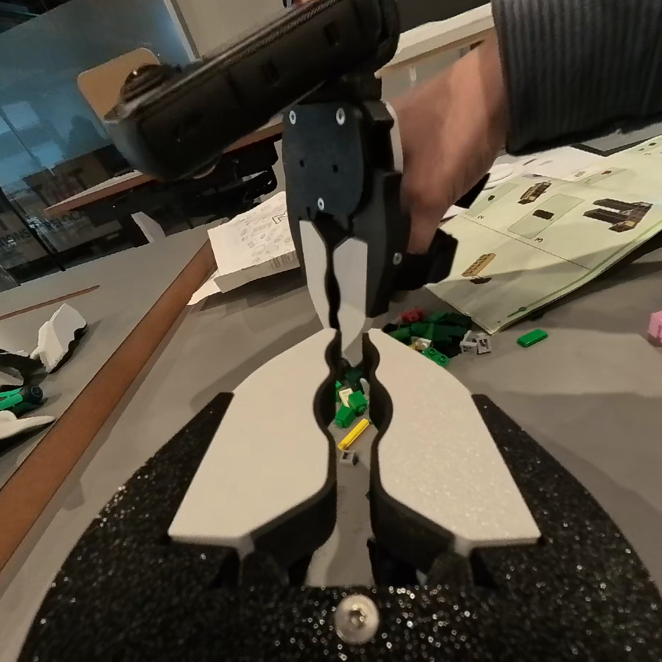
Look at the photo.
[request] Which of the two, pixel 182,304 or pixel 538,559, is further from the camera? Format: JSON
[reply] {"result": "pixel 182,304"}
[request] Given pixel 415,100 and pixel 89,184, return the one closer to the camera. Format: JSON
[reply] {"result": "pixel 415,100"}
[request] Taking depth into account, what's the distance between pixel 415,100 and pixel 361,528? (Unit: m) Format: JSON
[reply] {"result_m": 0.209}
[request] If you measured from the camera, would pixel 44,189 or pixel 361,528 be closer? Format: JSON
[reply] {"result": "pixel 361,528"}
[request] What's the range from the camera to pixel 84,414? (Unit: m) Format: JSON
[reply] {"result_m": 0.300}
